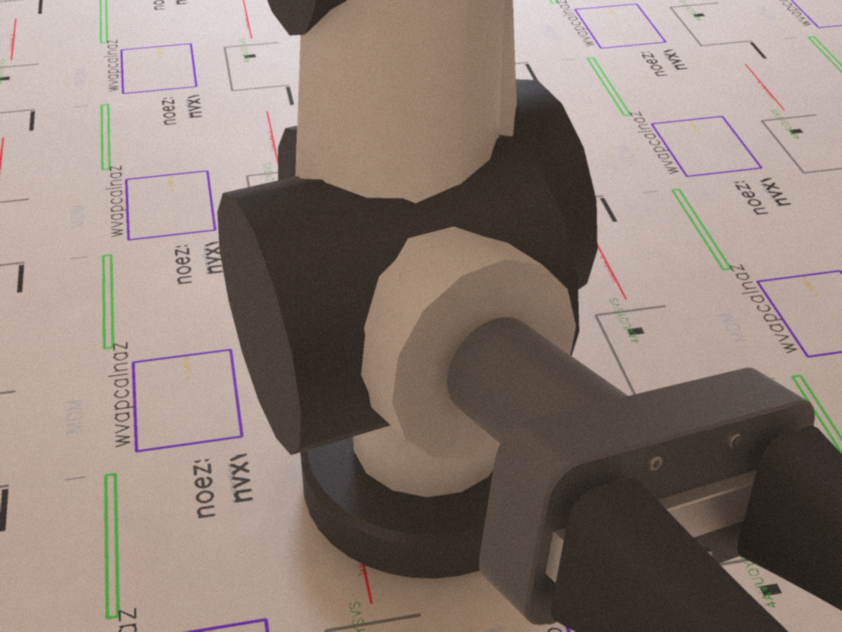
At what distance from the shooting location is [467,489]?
0.650 meters

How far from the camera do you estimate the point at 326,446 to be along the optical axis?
2.209 feet

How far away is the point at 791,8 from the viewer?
1170 mm

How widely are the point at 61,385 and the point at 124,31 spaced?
0.478m

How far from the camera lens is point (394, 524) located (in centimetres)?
63.1

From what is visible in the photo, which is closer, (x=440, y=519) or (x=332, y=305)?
(x=332, y=305)

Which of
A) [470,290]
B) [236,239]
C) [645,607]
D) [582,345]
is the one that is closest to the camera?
[645,607]

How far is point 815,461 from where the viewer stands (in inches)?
14.78

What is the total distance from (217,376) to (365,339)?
33.6 centimetres

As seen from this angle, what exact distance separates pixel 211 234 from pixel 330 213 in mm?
440

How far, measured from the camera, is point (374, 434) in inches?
24.93

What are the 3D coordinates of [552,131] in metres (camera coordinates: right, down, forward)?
(0.059, -0.083, 0.547)

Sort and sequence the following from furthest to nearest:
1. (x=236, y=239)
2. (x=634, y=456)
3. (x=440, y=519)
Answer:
(x=440, y=519) → (x=236, y=239) → (x=634, y=456)

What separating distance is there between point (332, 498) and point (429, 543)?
0.192 feet

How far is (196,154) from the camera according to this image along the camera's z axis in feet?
3.164

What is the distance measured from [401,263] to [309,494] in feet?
0.810

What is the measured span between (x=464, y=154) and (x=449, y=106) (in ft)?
0.065

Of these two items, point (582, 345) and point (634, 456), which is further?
point (582, 345)

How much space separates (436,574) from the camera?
25.22 inches

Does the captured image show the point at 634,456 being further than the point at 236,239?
No

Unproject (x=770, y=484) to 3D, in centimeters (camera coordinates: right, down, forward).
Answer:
(10.9, 5.3, 38.0)

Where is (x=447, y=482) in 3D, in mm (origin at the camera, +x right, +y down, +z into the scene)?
(14, 88, 642)

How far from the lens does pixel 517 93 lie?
22.13 inches
